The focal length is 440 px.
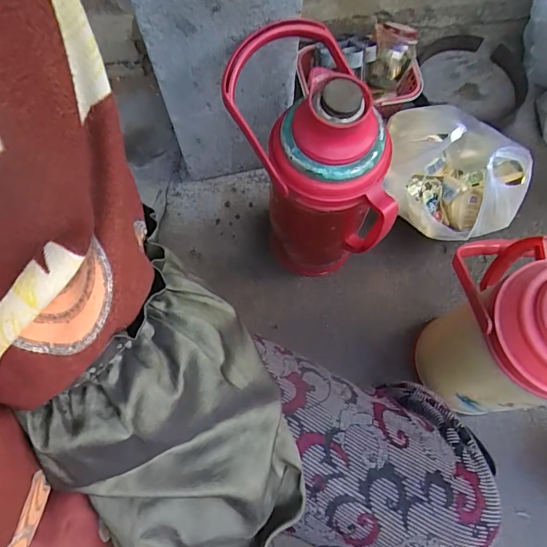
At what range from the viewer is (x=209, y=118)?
0.671 metres

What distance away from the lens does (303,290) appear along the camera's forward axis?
775 mm

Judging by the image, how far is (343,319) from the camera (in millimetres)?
778

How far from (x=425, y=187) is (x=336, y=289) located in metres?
0.240

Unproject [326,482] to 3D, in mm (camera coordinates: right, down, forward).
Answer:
(33, 131, 275)

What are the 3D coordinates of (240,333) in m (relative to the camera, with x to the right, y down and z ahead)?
(-0.018, 0.032, 0.238)

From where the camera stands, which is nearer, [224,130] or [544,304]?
[544,304]

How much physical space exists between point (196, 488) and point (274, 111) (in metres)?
0.597

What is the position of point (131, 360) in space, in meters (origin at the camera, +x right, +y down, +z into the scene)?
(-0.062, 0.038, 0.192)

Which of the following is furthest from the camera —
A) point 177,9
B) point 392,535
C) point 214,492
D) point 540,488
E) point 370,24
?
point 370,24

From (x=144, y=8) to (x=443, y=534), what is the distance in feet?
1.806

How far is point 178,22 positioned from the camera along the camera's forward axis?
1.665ft

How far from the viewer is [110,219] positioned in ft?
0.475

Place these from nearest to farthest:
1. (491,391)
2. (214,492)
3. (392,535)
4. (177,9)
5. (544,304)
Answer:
(214,492)
(392,535)
(544,304)
(177,9)
(491,391)

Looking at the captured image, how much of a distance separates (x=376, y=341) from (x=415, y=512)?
0.504 m

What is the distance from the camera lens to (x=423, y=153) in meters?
0.638

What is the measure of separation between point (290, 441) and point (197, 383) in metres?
0.099

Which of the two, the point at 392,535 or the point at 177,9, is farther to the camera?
the point at 177,9

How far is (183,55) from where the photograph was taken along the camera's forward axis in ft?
1.809

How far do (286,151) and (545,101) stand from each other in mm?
639

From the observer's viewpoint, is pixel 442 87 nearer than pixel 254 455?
No

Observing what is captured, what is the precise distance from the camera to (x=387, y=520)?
10.51 inches

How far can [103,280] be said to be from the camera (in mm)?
147
